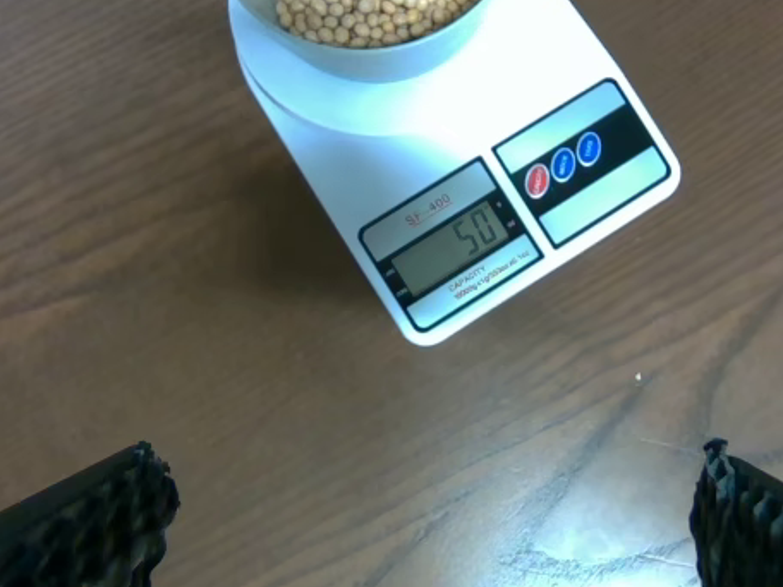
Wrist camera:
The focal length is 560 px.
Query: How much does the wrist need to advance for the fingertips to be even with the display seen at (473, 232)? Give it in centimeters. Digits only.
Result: 17.0
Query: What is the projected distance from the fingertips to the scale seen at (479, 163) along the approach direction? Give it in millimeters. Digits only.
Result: 185
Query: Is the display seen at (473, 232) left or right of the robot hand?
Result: right
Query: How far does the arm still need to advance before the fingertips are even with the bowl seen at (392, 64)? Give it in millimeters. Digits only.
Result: 166
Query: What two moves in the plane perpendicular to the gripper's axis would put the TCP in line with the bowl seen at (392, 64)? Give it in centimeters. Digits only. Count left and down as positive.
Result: 1.7, -5.6
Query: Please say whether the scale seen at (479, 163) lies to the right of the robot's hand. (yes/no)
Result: Yes
